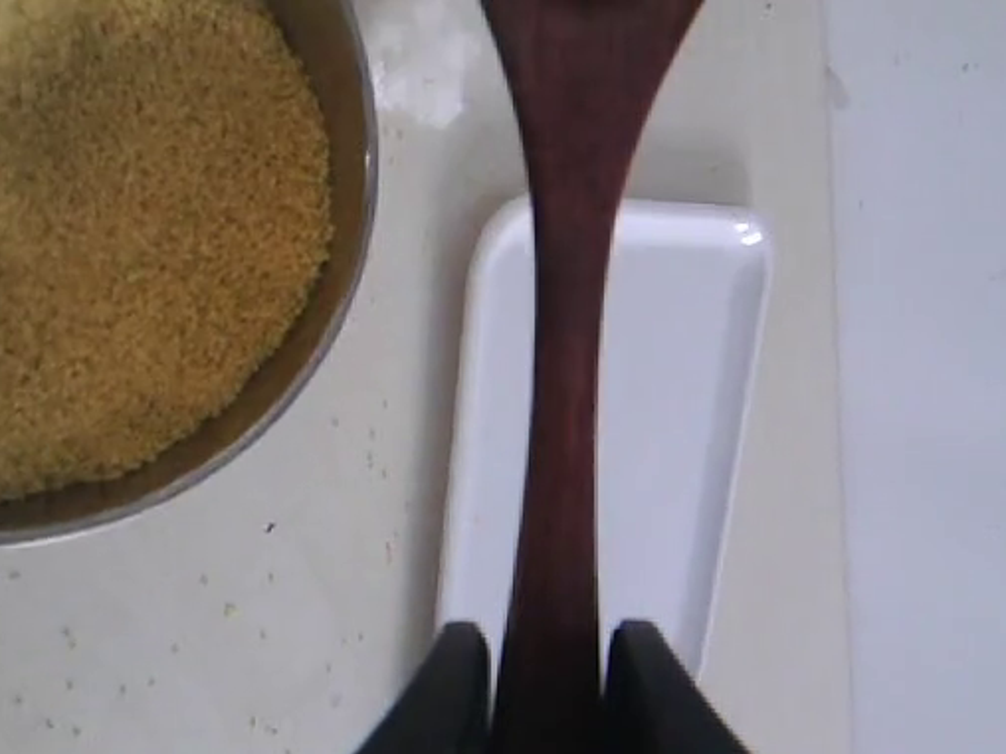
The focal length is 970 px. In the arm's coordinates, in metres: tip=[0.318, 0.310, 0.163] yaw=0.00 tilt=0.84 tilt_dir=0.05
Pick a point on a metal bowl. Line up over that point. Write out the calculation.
Metal bowl: at (321, 28)
Where the gripper would land: (91, 460)
Gap right in the picture: about 0.054 m
Gap up in the picture: about 0.083 m
Picture right, in the arm's axes = (cos(yaw), sin(yaw)) = (cos(0.00), sin(0.00)) = (1.000, 0.000)
Picture up, in the arm's axes = (-sin(yaw), cos(yaw)) = (0.000, 1.000)
Move = gap right * picture right + gap up * picture up = 0.054 * (1.000, 0.000) + 0.083 * (0.000, 1.000) = (0.054, 0.083) m
Target = tip + move = (0.318, 0.310) + (0.054, 0.083) = (0.372, 0.393) m
Distance to move = sqrt(0.054^2 + 0.083^2) = 0.099 m
Lined up already (within 0.02 m)? 0.099 >= 0.02, so no
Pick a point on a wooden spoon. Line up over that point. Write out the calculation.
Wooden spoon: at (585, 60)
Where the gripper would land: (91, 460)
Gap right in the picture: about 0.008 m
Gap up in the picture: about 0.073 m
Picture right, in the arm's axes = (cos(yaw), sin(yaw)) = (cos(0.00), sin(0.00)) = (1.000, 0.000)
Picture up, in the arm's axes = (-sin(yaw), cos(yaw)) = (0.000, 1.000)
Move = gap right * picture right + gap up * picture up = 0.008 * (1.000, 0.000) + 0.073 * (0.000, 1.000) = (0.008, 0.073) m
Target = tip + move = (0.318, 0.310) + (0.008, 0.073) = (0.326, 0.383) m
Distance to move = sqrt(0.008^2 + 0.073^2) = 0.073 m
Lined up already (within 0.02 m)? 0.073 >= 0.02, so no
